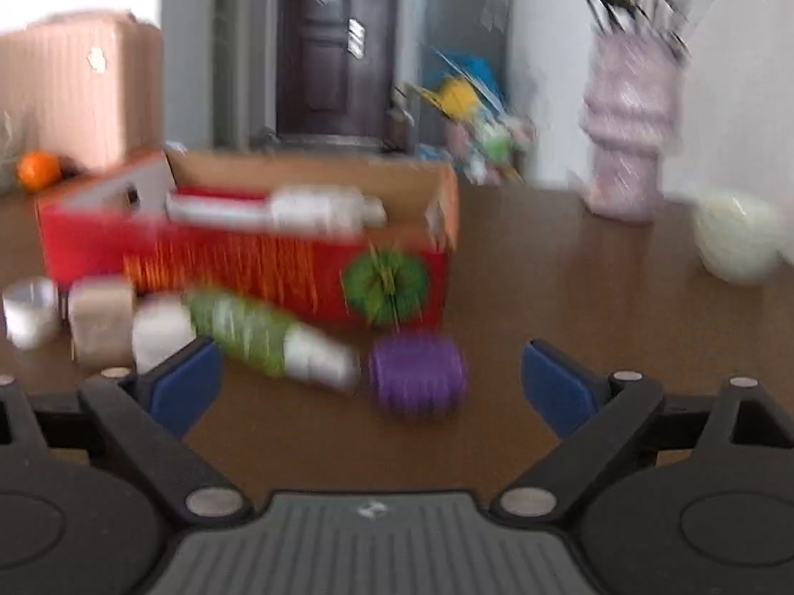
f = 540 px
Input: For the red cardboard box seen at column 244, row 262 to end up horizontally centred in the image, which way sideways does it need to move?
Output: right
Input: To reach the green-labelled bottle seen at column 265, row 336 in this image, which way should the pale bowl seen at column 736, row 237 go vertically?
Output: down
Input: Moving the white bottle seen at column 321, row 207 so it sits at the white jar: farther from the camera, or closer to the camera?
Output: closer
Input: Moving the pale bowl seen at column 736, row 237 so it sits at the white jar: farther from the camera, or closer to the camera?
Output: closer
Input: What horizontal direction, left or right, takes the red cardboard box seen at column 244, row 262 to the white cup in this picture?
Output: left
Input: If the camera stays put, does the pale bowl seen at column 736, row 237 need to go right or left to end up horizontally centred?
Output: left
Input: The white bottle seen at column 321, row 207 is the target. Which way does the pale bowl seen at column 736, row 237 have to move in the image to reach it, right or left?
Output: left
